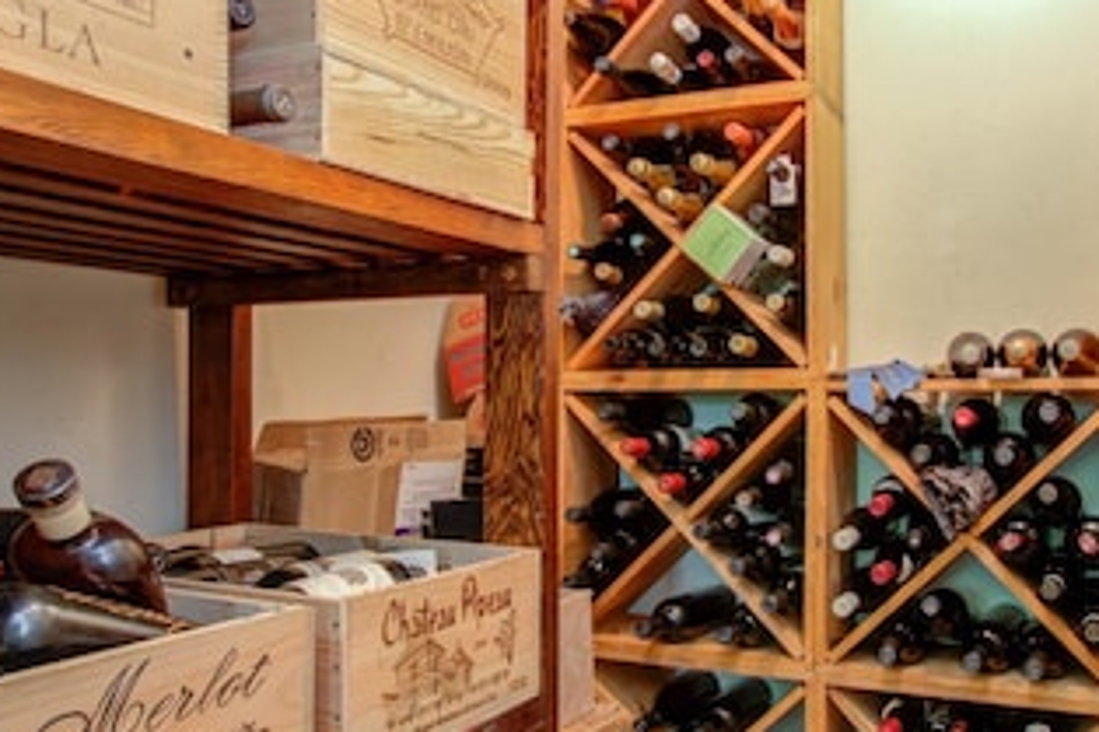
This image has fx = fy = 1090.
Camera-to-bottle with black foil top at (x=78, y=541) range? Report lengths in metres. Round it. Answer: ~0.9 metres.
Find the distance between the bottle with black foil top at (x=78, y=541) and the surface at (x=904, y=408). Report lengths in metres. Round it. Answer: ~1.4 metres.
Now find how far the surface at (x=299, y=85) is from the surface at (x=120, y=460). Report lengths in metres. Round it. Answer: ~0.8 metres.
